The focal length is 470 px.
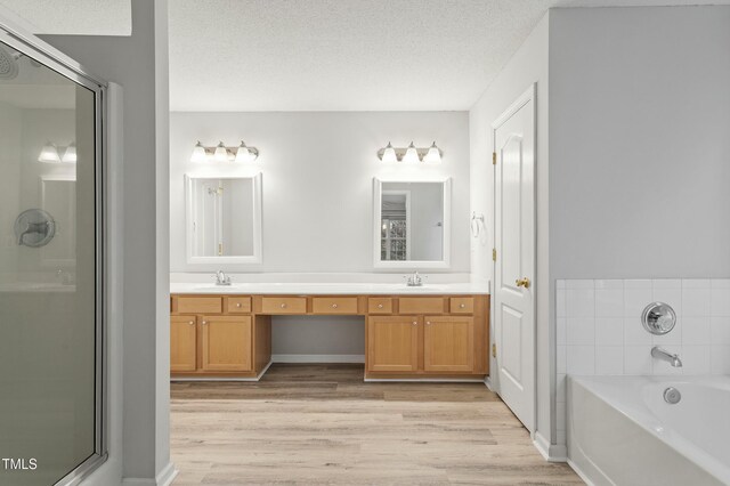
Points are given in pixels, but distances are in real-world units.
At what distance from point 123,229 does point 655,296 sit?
2.73m

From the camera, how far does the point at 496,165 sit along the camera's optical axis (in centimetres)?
360

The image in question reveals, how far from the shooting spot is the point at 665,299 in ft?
8.29

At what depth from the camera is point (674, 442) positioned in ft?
5.58

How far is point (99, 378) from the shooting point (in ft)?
6.97

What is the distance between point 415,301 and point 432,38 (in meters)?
2.02

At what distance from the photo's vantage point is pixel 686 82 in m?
2.51

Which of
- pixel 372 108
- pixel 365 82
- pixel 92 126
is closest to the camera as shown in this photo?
pixel 92 126

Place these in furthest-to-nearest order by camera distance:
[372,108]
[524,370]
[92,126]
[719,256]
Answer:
[372,108]
[524,370]
[719,256]
[92,126]

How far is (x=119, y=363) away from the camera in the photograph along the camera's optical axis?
221 cm

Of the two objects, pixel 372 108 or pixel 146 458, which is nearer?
pixel 146 458

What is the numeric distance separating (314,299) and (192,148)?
6.52 ft

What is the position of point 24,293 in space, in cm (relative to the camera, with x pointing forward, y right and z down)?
(171, -123, 18)

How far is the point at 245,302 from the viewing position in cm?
396

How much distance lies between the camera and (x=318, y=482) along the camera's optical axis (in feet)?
7.66

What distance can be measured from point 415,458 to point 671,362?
1425 millimetres

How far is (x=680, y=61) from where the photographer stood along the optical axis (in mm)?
2516

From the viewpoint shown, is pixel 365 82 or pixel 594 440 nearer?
pixel 594 440

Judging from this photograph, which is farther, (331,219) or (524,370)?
(331,219)

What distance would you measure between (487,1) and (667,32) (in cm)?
98

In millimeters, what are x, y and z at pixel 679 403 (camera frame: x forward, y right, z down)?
(2352, 1562, 797)

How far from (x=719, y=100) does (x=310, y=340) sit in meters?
3.62

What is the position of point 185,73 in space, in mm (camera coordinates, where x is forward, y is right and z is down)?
(3555, -1350, -1273)
